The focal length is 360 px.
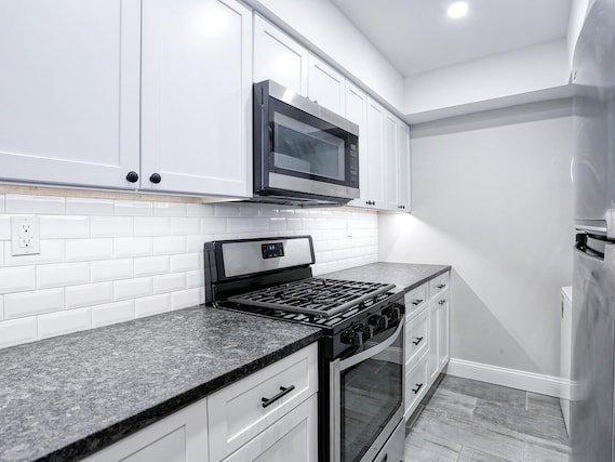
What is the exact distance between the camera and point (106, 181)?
1.04 m

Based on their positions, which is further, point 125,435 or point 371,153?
point 371,153

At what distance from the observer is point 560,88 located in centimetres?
253

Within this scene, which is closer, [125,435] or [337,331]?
[125,435]

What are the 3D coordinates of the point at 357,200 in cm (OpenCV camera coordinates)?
(33, -20, 236)

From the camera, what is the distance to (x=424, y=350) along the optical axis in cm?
246

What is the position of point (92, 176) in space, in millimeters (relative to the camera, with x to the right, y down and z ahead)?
(-603, -151, 1006)

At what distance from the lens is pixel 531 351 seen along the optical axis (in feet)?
9.28

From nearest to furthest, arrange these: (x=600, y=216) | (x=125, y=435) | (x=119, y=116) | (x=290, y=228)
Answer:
(x=125, y=435)
(x=600, y=216)
(x=119, y=116)
(x=290, y=228)

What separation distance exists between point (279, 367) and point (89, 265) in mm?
773

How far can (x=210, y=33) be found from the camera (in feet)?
4.41

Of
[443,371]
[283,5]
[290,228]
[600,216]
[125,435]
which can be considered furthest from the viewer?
[443,371]

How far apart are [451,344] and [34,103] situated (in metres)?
3.26

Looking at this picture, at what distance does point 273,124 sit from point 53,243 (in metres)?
0.92

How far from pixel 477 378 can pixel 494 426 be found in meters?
0.72

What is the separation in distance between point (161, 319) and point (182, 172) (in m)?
0.59

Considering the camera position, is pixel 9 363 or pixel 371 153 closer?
pixel 9 363

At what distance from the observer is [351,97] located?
2.33m

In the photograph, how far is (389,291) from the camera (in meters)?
1.89

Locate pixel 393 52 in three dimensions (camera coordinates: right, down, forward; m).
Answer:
(0.65, -1.34, 2.67)

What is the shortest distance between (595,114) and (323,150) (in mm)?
1171

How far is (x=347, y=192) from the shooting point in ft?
6.64

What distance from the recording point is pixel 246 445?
98 cm
